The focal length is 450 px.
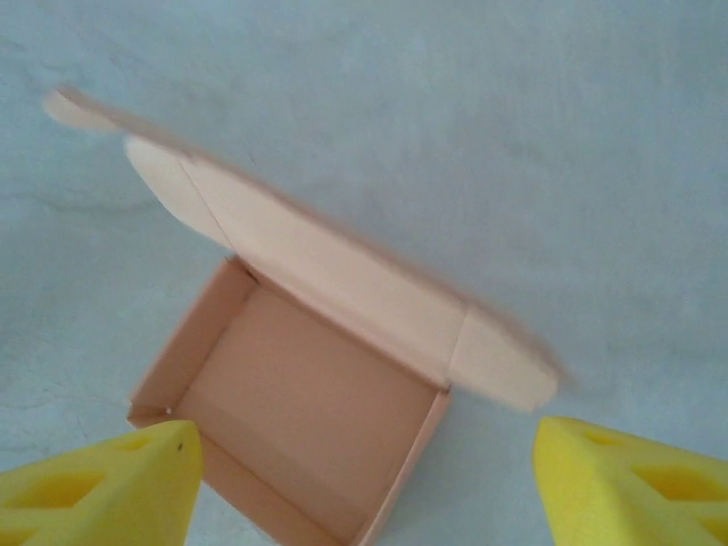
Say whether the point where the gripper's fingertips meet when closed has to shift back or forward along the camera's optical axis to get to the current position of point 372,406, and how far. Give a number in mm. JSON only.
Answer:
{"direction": "forward", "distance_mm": 172}

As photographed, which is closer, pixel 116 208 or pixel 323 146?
pixel 323 146

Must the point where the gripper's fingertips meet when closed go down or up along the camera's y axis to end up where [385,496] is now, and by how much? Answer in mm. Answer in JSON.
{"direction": "down", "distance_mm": 89}

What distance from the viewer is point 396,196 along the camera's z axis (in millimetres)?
302

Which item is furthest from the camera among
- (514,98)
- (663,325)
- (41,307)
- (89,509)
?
(41,307)

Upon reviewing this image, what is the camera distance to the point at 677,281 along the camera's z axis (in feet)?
0.827

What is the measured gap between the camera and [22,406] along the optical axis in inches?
12.31

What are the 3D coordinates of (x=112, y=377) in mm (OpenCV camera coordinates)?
(-170, 71, 306)

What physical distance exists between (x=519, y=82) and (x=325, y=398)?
9.84 inches

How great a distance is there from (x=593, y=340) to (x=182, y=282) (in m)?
0.268

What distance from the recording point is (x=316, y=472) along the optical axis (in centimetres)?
26.1

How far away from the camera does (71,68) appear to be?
1.329 feet

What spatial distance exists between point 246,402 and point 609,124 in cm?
29.3

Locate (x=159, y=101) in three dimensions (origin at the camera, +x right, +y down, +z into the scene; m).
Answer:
(-0.166, -0.144, 0.371)

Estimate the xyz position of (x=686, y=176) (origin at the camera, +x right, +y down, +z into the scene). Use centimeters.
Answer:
(19.8, -5.9, 26.8)

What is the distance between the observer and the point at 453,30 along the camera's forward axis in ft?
1.093

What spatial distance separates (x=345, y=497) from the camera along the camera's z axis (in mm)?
254

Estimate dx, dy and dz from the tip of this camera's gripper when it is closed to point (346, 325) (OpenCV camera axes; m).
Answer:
(-0.009, -0.005, 0.169)

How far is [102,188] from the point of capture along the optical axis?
356 millimetres

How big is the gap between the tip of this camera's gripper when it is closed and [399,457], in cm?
17.6

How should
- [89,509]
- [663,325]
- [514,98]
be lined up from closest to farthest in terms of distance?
[89,509] → [663,325] → [514,98]

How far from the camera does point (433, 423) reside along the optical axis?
23.8cm

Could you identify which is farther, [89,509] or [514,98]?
[514,98]

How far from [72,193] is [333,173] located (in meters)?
0.221

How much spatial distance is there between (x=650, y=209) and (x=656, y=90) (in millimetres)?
85

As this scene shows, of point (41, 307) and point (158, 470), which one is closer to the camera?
point (158, 470)

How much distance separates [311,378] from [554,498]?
0.205 m
